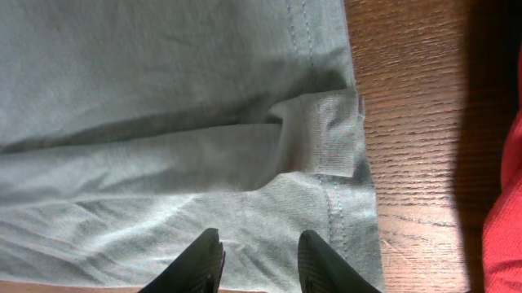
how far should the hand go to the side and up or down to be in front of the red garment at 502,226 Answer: 3.7 inches right; 0.1 inches up
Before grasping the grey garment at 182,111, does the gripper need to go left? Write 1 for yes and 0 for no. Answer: 1
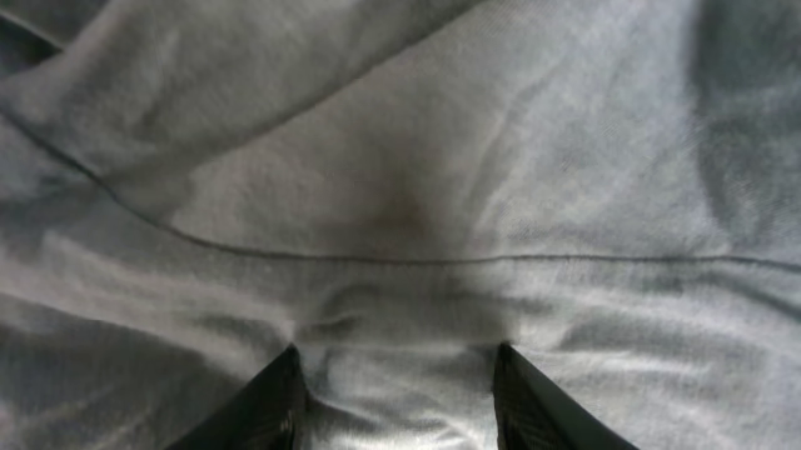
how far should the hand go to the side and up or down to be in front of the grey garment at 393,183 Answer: 0.0 inches left; 1.6 inches up
